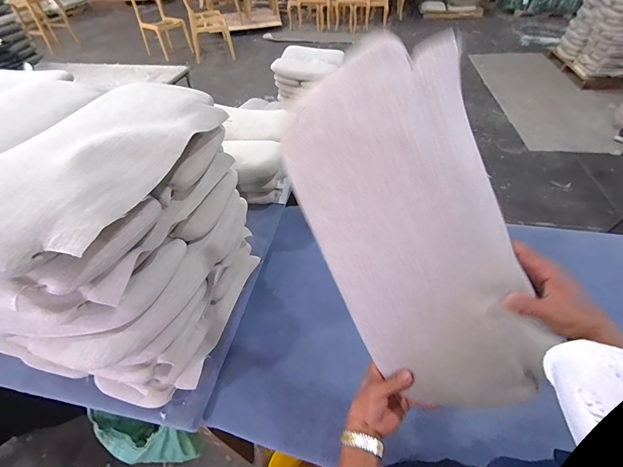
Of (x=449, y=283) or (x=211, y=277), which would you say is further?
(x=211, y=277)

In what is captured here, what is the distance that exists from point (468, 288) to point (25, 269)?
0.47m

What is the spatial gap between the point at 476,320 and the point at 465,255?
76 millimetres

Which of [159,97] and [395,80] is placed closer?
[395,80]

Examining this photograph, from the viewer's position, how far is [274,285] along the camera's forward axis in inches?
35.78

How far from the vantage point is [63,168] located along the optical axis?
39.4cm

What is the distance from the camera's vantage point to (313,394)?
0.69 m

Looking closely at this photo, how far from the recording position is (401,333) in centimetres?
40.7

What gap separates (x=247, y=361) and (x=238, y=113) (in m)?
0.90

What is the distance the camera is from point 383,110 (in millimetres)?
323

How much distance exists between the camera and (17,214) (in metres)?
0.33

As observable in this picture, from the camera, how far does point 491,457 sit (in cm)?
59.5

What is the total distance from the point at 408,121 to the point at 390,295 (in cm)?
21.0

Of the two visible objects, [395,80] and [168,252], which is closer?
[395,80]

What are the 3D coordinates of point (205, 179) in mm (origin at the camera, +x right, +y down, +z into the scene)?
(-198, -101, 583)

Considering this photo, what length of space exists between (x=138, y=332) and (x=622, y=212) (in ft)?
9.38

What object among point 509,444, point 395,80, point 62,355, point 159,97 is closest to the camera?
point 395,80

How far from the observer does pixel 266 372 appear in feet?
2.37

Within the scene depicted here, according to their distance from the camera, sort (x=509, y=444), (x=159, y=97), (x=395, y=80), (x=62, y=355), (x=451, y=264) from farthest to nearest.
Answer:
(x=509, y=444)
(x=159, y=97)
(x=62, y=355)
(x=451, y=264)
(x=395, y=80)

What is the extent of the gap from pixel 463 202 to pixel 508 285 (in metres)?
0.11

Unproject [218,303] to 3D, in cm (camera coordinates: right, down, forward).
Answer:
(-22.1, 16.6, 74.4)

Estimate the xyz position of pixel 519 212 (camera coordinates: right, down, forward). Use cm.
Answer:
(152.6, -15.1, 228.5)

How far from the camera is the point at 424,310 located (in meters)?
0.38
